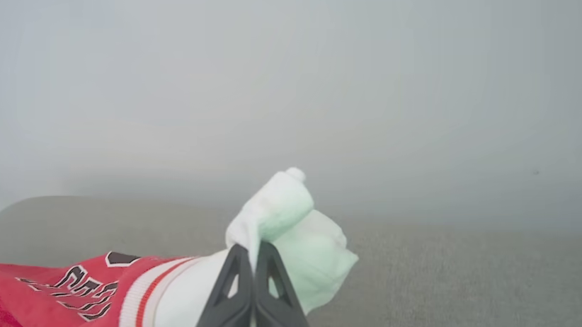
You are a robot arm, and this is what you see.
* **Euclidean distance the pale wall at pixel x=250, y=44 to point x=461, y=241:** 30.4 cm
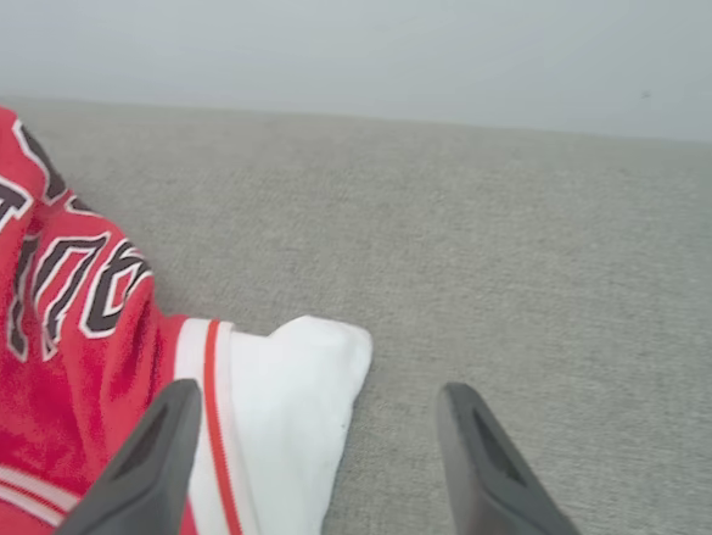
* **Euclidean distance point x=116, y=313 to point x=145, y=37:** 41.2 cm
